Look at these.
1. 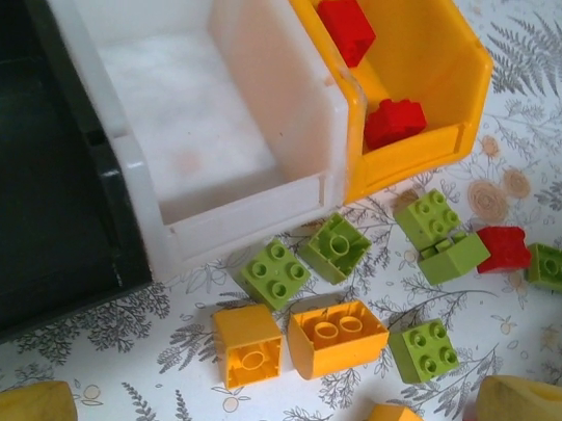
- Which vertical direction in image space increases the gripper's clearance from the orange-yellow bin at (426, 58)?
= down
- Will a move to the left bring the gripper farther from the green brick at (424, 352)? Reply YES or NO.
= YES
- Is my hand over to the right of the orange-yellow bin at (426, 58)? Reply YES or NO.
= NO
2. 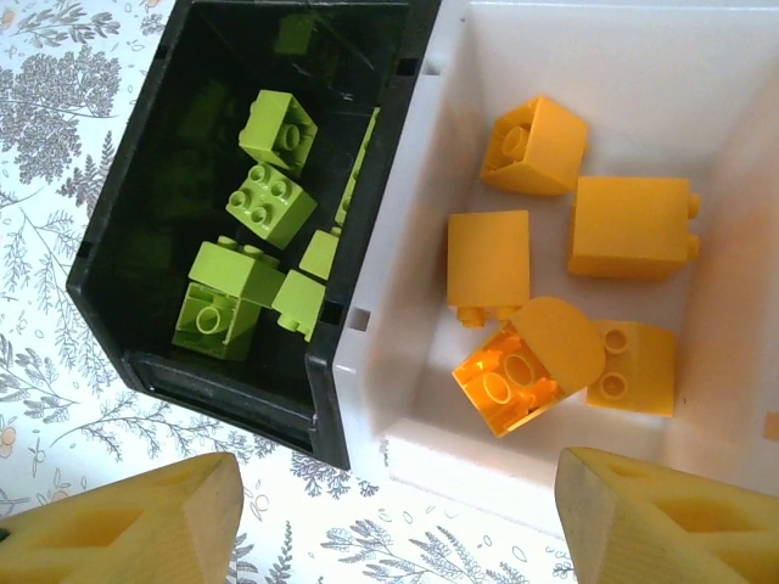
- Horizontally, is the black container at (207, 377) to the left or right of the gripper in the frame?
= left
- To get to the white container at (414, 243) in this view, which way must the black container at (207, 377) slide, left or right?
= right
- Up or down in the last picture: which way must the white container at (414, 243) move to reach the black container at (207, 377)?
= down
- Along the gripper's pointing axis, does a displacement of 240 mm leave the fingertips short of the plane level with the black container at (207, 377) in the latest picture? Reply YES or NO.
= NO
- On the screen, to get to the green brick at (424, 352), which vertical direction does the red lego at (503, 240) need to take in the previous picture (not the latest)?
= down
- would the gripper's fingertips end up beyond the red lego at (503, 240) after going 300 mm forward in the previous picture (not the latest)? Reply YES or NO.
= YES
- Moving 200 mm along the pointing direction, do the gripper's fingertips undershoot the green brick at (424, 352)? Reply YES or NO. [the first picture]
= NO
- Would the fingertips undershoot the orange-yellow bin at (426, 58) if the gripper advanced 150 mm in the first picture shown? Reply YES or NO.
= YES
